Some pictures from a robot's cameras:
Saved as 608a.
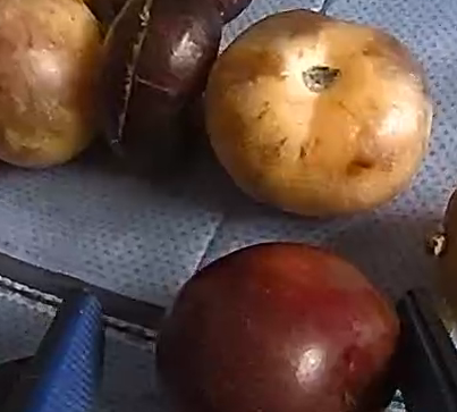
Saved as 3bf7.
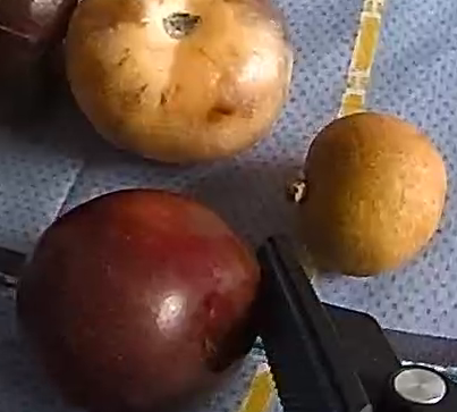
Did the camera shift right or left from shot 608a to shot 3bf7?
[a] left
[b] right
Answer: b
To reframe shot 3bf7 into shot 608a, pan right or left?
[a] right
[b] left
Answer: b
